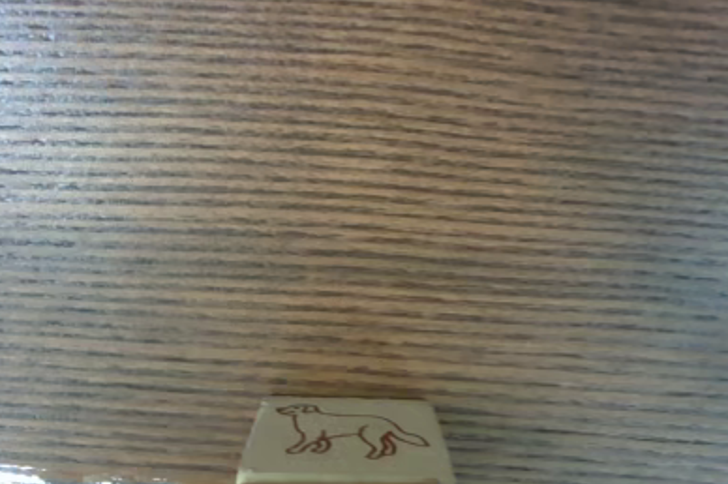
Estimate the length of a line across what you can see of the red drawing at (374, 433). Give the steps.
Real size ≈ 2.1 cm
Endpoints: (296, 429), (423, 437)
Size in the image = √((423 − 296)² + (437 − 429)²) = 127 px
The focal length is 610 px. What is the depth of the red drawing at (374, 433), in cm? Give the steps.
Depth = focal length × real size ÷ size in the image = 610 × 2.1 ÷ 127 = 10.1 cm
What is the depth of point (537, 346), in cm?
10.8
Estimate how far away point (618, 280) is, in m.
0.105
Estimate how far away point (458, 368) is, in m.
0.110
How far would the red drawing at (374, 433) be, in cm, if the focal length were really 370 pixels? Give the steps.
Depth = focal length × real size ÷ size in the image = 370 × 2.1 ÷ 127 = 6.1 cm
